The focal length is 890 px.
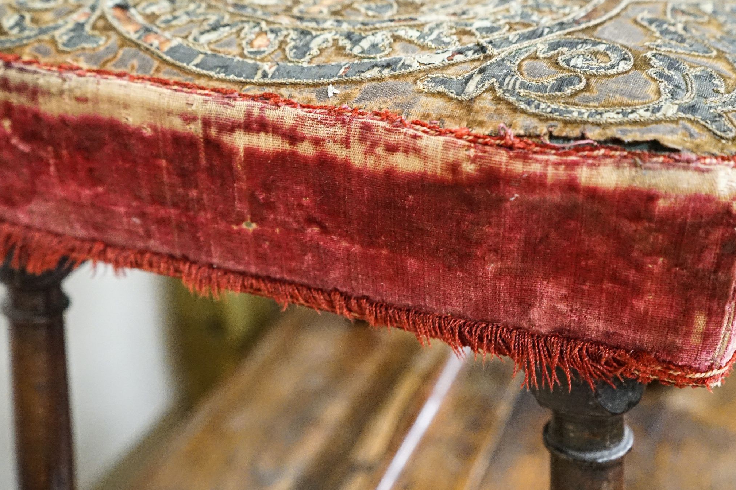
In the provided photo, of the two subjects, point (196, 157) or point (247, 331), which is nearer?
point (196, 157)

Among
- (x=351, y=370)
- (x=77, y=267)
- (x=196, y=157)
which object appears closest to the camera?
(x=196, y=157)

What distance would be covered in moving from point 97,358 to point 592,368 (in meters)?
0.81

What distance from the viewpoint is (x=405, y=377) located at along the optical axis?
3.90ft

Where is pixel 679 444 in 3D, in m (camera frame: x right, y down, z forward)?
(0.35, 0.23, 1.01)

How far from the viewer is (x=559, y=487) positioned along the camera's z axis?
1.72 ft

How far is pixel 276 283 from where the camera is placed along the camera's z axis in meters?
0.50

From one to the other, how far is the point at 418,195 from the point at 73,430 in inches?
22.9

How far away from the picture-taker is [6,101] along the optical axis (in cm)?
51

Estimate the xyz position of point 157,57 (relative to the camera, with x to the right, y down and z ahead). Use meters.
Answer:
(-0.12, -0.11, 0.50)

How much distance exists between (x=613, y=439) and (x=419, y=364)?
2.36 ft

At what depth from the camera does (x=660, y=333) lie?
1.33ft

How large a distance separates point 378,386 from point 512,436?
0.69ft

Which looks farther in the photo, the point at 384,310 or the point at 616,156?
the point at 384,310

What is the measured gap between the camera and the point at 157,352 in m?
1.25

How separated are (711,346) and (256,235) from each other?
9.2 inches

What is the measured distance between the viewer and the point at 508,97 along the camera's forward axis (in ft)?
1.37

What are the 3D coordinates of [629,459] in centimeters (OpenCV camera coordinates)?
(29, 24, 100)

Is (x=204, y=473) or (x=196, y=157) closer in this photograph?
(x=196, y=157)

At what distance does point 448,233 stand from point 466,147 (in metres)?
0.05

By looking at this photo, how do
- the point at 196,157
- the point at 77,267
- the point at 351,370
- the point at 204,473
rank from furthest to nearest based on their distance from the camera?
the point at 351,370 → the point at 204,473 → the point at 77,267 → the point at 196,157

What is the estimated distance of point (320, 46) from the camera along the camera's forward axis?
493 mm

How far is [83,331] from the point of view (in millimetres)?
1075
